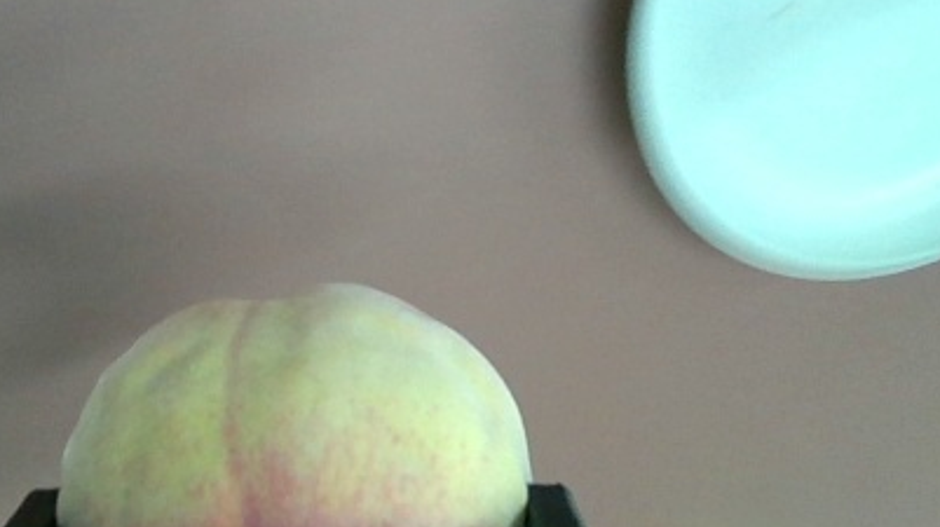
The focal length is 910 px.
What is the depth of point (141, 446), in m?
0.148
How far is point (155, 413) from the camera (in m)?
0.151
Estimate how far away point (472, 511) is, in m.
0.143
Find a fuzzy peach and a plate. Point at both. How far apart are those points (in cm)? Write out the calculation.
Fuzzy peach: at (298, 471), depth ≈ 14.1 cm
Plate: at (866, 57), depth ≈ 36.7 cm
Difference across the image ≈ 23.6 cm
Depth difference = 36.7 − 14.1 = 22.6 cm
Straight-line distance = √(difference across the image² + depth difference²) = √(23.6² + 22.6²) = 32.7 cm
